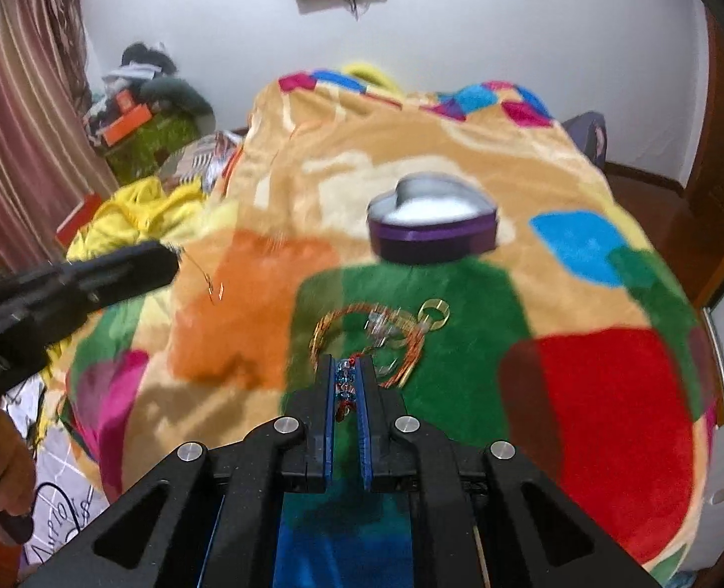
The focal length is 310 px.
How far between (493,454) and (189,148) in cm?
136.7

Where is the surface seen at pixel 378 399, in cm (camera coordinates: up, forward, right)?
(-3.2, 9.1, 0.5)

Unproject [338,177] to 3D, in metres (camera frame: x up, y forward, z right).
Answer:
(0.134, 0.337, -0.026)

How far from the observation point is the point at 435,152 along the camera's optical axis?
1.093 feet

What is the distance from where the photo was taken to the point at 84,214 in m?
0.802

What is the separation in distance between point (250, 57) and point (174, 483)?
5.839 feet

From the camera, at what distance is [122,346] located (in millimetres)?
211

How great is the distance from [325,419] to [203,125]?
2.030 metres

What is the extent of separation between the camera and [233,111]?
56.78 inches

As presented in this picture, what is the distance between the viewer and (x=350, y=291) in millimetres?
219

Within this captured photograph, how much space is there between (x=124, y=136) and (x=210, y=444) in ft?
5.674

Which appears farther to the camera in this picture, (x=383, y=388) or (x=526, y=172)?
(x=526, y=172)

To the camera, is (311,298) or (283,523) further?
(311,298)

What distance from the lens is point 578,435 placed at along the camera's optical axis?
0.391 ft

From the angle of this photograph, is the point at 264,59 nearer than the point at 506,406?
No

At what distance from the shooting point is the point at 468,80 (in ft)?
3.747

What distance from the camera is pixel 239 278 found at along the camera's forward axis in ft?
0.666
